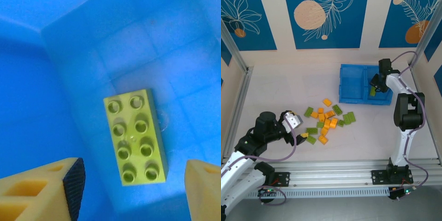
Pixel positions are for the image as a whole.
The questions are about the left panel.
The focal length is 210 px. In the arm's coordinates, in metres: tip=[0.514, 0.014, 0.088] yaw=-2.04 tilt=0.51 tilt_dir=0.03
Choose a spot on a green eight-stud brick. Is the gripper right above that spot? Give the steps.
Green eight-stud brick: at (135, 137)
Where the gripper would land: (152, 141)
Gap right in the image ≈ -0.011 m
Gap up in the image ≈ 0.002 m
Image right, in the arm's axes = (cos(yaw), sin(yaw)) = (cos(-2.04), sin(-2.04)) = (-0.452, -0.892)
Image up, in the arm's axes = (-sin(yaw), cos(yaw)) = (0.892, -0.452)
Move = gap right × image right + gap up × image up = -0.011 × (-0.452, -0.892) + 0.002 × (0.892, -0.452) = (0.007, 0.009) m
New position = tip + move = (0.514, 0.014) + (0.007, 0.009) = (0.521, 0.023) m
Distance to move = √(0.007² + 0.009²) = 0.011 m
Lined up (within 0.02 m)? 0.011 < 0.02, so yes
